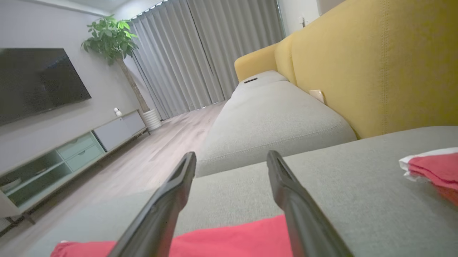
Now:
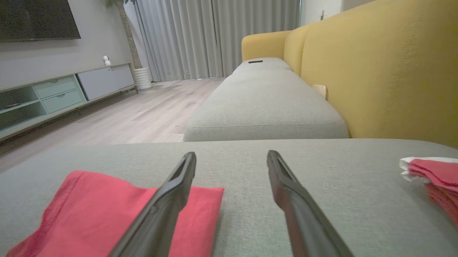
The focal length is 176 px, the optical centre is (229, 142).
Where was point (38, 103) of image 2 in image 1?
[63, 164]
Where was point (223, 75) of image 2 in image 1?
[224, 98]
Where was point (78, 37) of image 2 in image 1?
[89, 97]
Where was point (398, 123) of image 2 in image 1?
[399, 113]
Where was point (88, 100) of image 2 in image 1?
[106, 152]
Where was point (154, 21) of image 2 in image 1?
[153, 66]
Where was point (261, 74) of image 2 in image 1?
[257, 91]
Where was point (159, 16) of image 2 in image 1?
[156, 61]
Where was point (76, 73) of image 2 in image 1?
[92, 130]
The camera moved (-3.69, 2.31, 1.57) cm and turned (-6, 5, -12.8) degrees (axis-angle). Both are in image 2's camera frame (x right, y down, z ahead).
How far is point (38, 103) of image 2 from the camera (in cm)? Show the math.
Match in image 1: (63, 164)
Lens distortion: too large to triangulate
Depth by eye ≈ 158.4 cm
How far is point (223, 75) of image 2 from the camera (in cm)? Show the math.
Match in image 1: (224, 98)
Lens distortion: small
Without the rotation = (224, 98) rotated by (6, -5, 12.8) degrees = (221, 76)
Parallax in x = 221 - 223 = -2 px, too small to triangulate
Depth by eye ≈ 364.8 cm
